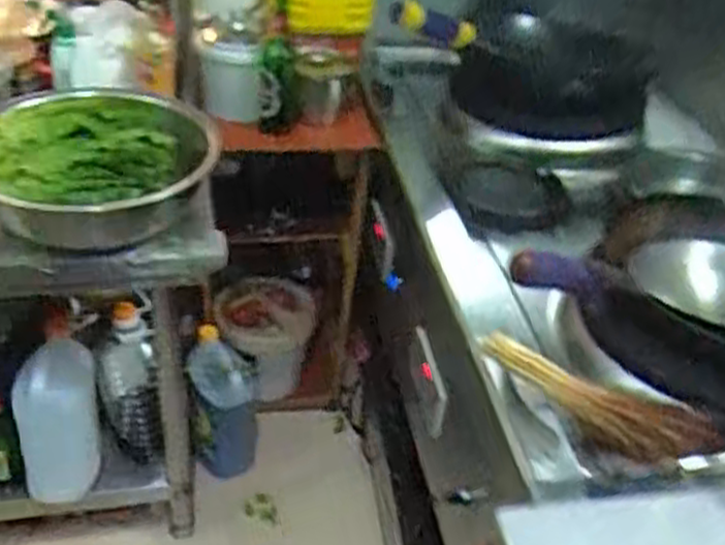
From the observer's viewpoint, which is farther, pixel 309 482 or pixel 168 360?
pixel 309 482

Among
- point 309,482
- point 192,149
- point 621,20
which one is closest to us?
point 192,149

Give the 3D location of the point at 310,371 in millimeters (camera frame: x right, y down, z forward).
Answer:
(-122, 231, 1918)

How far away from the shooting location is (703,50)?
4.791 ft

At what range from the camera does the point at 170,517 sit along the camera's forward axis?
166.5 cm

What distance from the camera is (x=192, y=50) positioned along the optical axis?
144.6 cm

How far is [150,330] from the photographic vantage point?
5.133 feet

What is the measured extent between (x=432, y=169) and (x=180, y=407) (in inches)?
27.62

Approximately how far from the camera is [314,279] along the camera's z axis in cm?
188.5

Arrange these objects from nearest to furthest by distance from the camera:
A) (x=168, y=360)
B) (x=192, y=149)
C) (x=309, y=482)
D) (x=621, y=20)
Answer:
(x=192, y=149) → (x=621, y=20) → (x=168, y=360) → (x=309, y=482)

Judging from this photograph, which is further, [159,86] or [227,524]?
[227,524]

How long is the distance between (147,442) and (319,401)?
1.463 feet

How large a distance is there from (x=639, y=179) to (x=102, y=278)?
0.893m

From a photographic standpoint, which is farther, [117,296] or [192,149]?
[117,296]

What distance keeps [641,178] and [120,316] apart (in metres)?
0.963

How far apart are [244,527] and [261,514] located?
5.7 centimetres

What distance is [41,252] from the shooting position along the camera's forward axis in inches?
47.60

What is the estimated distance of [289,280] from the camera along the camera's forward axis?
1.880 metres

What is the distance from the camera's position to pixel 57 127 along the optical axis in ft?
3.943

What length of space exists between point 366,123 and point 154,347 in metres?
0.605

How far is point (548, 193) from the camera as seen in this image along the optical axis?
1418 mm

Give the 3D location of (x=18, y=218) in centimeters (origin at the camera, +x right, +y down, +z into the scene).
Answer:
(-49.2, -7.7, 117.1)

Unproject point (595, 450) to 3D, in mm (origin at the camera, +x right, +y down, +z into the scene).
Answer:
(289, 221, 1029)
